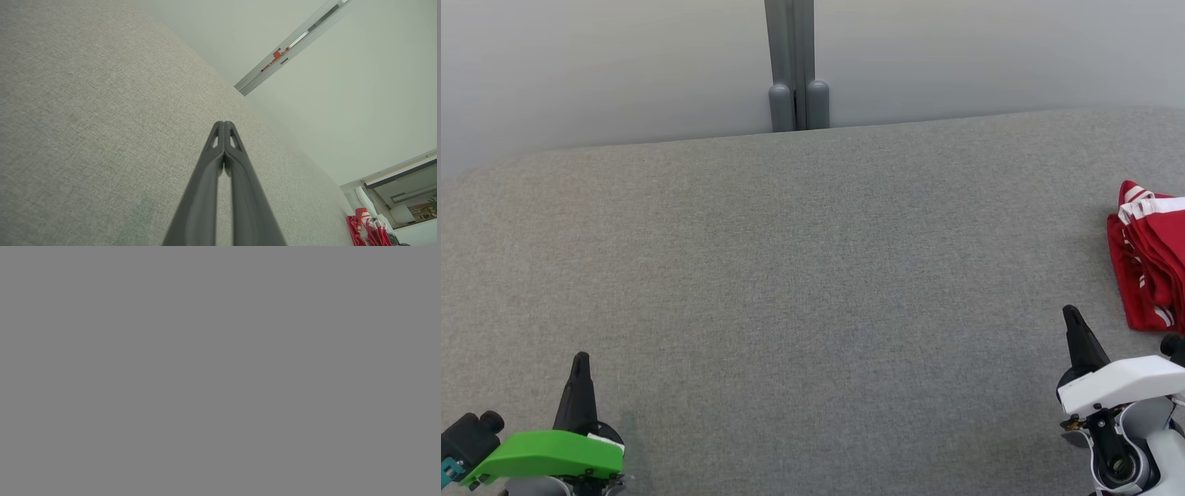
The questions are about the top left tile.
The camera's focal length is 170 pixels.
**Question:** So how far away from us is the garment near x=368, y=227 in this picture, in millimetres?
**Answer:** About 412mm.

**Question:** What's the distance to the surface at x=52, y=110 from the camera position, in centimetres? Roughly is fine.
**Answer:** About 14cm.

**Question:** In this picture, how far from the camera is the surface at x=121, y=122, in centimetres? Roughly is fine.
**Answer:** About 18cm.

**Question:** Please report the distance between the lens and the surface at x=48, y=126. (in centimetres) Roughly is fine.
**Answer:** About 13cm.

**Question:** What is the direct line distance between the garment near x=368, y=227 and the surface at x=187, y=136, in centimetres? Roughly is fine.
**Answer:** About 54cm.

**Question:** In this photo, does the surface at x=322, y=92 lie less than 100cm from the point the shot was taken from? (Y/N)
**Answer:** Y.

